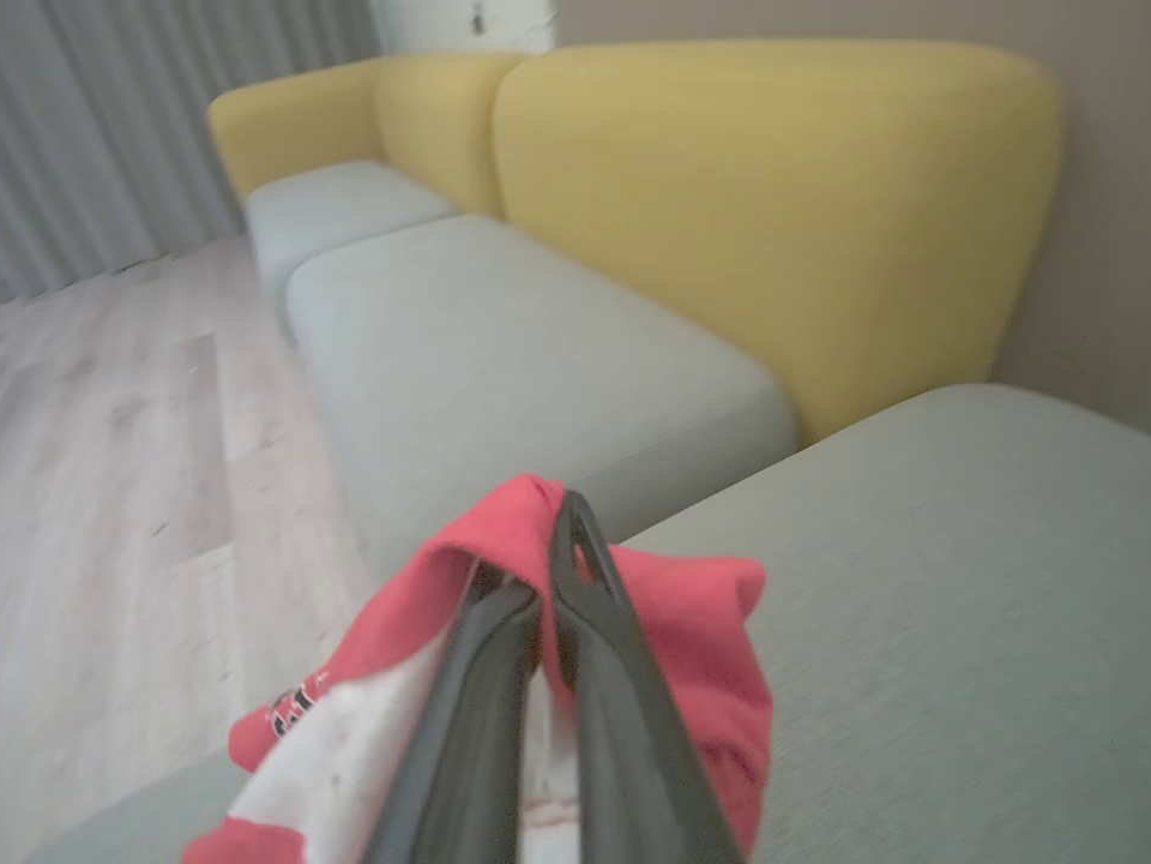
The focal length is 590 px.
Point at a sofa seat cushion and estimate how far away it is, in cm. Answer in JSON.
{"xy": [348, 202], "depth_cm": 180.7}
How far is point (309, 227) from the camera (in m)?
1.666
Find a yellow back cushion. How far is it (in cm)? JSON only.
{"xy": [801, 184], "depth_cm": 69.9}
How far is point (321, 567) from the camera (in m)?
1.105
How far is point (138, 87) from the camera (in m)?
2.725
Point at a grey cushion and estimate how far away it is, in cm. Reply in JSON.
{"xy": [498, 367], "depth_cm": 84.1}
